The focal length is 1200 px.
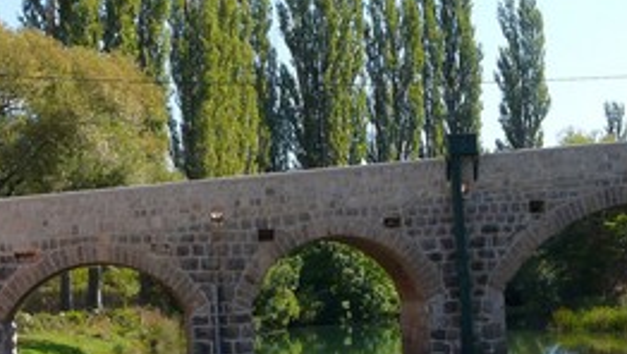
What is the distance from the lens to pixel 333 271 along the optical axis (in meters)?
32.8

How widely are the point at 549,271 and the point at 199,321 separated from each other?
51.7 feet

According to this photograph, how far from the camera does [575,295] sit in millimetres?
29276

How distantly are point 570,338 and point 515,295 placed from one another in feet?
19.1

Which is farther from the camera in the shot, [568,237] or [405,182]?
[568,237]

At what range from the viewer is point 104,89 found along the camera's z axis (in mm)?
20051

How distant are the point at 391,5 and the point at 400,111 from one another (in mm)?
2935

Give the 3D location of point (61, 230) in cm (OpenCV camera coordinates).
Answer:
(-311, 67, 1544)

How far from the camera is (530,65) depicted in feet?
126

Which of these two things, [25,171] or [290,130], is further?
[290,130]

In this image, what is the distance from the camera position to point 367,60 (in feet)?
110

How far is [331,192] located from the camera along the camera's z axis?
638 inches

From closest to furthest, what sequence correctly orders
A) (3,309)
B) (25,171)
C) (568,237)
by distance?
1. (3,309)
2. (25,171)
3. (568,237)

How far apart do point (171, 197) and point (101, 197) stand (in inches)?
33.8

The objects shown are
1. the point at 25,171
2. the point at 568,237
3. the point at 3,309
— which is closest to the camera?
the point at 3,309

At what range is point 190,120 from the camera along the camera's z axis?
2694 centimetres

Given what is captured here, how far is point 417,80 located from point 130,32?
1166cm

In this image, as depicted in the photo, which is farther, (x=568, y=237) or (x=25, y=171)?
(x=568, y=237)

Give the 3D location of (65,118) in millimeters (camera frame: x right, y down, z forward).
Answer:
(-3796, -902, 19277)

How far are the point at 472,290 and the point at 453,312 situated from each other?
41 centimetres

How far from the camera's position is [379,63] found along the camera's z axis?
33.5m

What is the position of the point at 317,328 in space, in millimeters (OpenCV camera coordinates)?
(112, 4095, 32562)

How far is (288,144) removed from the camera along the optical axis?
32.1m
